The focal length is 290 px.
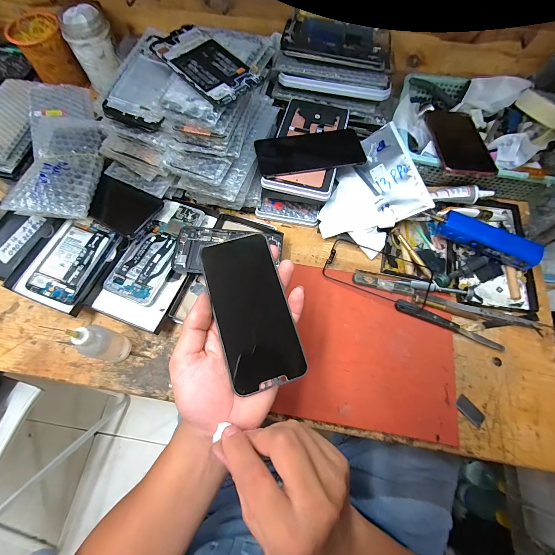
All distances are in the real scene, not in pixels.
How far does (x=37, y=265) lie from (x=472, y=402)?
594 millimetres

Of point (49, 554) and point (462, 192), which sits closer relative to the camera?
point (49, 554)

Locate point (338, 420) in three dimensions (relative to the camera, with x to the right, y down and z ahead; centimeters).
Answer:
(7.4, 17.3, 35.1)

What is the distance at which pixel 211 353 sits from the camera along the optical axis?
253mm

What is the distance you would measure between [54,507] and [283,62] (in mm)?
1277

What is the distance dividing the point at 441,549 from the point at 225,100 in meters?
0.661

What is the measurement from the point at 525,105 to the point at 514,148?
7.7cm

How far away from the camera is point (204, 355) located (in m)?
0.252

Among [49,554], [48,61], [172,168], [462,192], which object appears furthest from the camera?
[48,61]

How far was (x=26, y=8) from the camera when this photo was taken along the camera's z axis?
1.542 ft

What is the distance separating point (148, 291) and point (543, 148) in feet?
2.020

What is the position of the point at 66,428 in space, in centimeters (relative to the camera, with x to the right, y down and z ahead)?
(-69.3, 49.5, 94.8)

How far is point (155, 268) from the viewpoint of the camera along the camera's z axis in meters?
0.397

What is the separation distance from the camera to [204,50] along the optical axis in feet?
1.176

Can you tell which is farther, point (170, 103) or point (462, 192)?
point (462, 192)

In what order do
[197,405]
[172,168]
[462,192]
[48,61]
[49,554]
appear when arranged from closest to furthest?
[197,405] < [49,554] < [172,168] < [462,192] < [48,61]

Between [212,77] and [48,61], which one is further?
[48,61]

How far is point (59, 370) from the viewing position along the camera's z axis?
14.60 inches

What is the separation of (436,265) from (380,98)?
26.7cm

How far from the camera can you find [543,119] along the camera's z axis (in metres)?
0.426

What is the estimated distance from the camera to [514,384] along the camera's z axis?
0.370 m

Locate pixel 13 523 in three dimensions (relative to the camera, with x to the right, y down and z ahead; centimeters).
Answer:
(-73.8, 68.7, 80.9)

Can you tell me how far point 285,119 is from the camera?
17.65 inches
